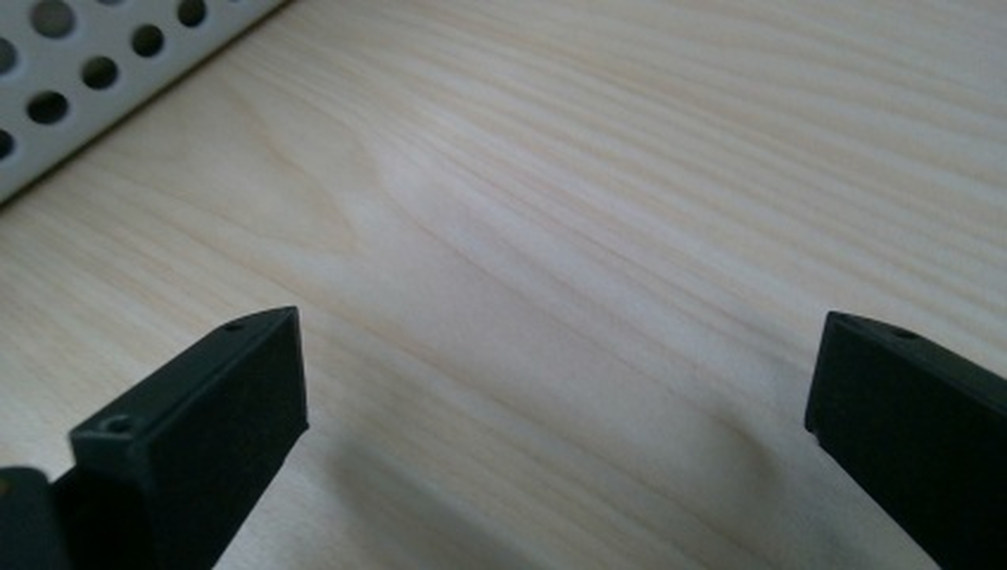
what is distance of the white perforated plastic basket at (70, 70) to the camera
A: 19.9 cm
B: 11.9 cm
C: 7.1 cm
B
